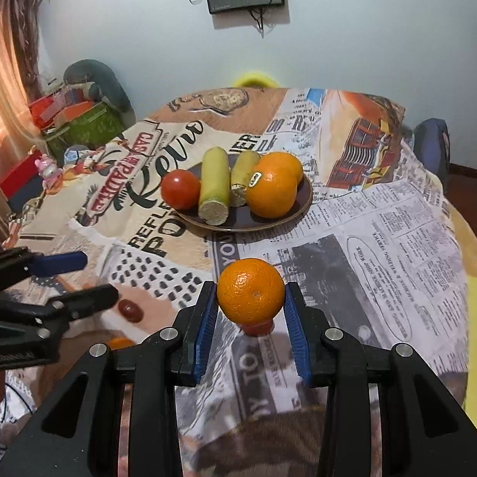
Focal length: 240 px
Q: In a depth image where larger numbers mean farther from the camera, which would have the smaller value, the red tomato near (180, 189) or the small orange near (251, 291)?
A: the small orange
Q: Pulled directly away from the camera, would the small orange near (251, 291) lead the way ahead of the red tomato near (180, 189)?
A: no
